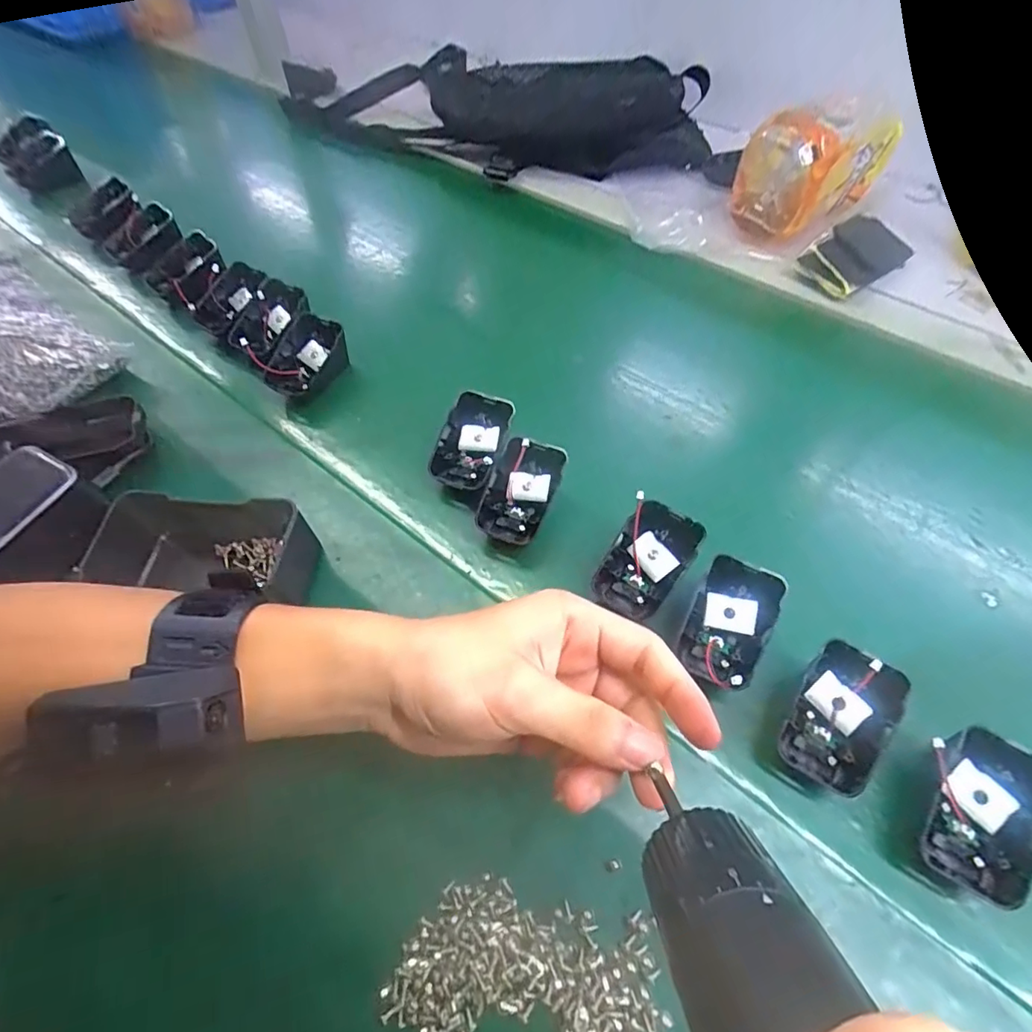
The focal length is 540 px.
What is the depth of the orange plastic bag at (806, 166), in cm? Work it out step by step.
Opposite edges: (736, 169), (885, 167)
Physical size ~ 14.3 cm
Size in the image = sqrt((885 - 736)**2 + (169 - 167)**2) = 149 px
Depth = focal length * physical size / size in the image = 540 * 14.3 / 149 = 51.8 cm
